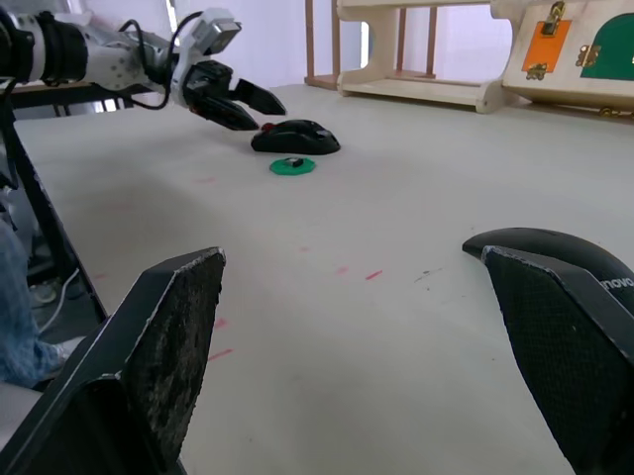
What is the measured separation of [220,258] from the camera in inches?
4.00

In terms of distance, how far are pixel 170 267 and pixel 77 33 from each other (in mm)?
439

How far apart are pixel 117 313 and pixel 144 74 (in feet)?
1.550

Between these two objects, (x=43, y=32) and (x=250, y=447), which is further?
(x=43, y=32)

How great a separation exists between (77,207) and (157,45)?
22.7 centimetres

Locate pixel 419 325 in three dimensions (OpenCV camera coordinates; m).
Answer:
(0.050, 0.044, 0.190)

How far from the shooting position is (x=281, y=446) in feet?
0.435

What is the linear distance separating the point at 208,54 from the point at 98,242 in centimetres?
27.7

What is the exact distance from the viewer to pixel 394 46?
2.780ft

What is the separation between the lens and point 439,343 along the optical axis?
17.9 centimetres

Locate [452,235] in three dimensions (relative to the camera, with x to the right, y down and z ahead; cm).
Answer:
(9.4, 0.0, 27.2)

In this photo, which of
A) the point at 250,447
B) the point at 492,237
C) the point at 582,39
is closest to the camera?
the point at 250,447

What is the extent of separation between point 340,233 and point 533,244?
12.2cm

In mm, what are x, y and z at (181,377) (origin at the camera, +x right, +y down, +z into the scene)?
(-25, 26, 71)

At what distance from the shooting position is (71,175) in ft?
1.317

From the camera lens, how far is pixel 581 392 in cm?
6.5

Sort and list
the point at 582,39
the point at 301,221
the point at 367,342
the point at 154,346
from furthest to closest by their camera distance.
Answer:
the point at 582,39 → the point at 301,221 → the point at 367,342 → the point at 154,346

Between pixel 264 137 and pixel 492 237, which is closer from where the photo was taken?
pixel 492 237

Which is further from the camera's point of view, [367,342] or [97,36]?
[97,36]

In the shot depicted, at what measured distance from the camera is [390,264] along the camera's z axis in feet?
0.791

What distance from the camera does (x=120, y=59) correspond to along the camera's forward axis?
0.428 m

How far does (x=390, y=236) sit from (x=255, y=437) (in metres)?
0.171

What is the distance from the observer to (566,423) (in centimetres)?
7.0
